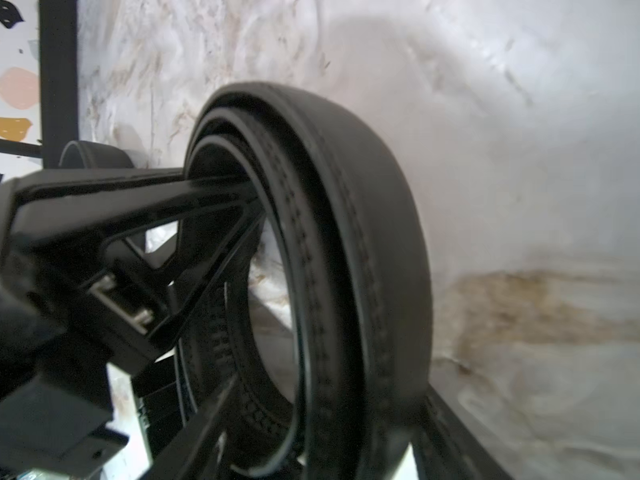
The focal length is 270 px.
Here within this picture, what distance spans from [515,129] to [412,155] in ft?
0.10

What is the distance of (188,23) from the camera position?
182mm

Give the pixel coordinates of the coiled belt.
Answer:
[383,249]

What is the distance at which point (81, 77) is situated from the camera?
1.109 ft

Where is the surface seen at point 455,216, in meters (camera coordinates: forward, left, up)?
(0.087, -0.044, 0.007)

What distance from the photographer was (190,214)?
0.305 feet

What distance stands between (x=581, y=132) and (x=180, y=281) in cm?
13.8

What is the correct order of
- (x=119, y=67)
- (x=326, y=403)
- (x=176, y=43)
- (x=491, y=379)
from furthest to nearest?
(x=119, y=67)
(x=176, y=43)
(x=491, y=379)
(x=326, y=403)

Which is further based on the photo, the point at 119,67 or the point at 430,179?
the point at 119,67

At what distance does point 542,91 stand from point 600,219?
3.5cm

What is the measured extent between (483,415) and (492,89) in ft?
0.31

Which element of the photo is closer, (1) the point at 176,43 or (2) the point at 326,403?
(2) the point at 326,403

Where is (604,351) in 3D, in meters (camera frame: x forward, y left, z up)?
(0.068, -0.073, -0.027)

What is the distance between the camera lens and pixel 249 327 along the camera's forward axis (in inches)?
5.96

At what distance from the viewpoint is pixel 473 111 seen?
0.273 ft

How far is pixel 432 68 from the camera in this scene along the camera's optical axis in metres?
0.09

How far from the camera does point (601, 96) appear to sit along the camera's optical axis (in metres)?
0.07

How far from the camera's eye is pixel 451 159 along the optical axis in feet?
0.29
